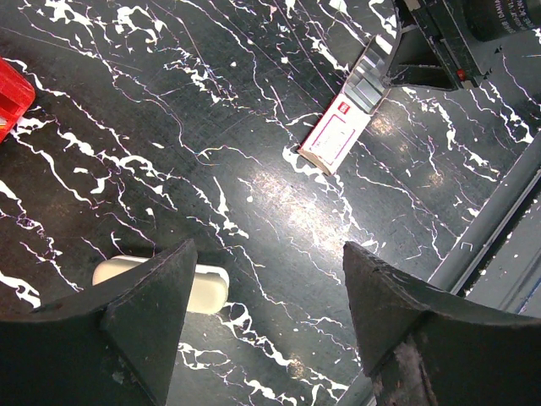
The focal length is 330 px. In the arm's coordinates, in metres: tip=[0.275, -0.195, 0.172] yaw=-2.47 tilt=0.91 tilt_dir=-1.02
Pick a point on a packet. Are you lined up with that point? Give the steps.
Packet: at (335, 135)
Spot straight below the gripper: (242, 232)
Offset right in the image ≈ 0.084 m
Offset up in the image ≈ 0.091 m
Image right, in the arm's axes = (cos(yaw), sin(yaw)) = (cos(-2.47), sin(-2.47)) = (-0.783, -0.622)
Image up, in the arm's axes = (-sin(yaw), cos(yaw)) = (0.622, -0.783)
Move = offset right · image right + offset up · image up = 0.084 · (-0.783, -0.622) + 0.091 · (0.622, -0.783) = (-0.009, -0.124) m
Target = tip + move = (0.275, -0.195) + (-0.009, -0.124) = (0.266, -0.319) m
Distance to move = √((-0.009)² + (-0.124)²) = 0.124 m
Lined up (within 0.02 m)? 0.124 ≥ 0.02, so no
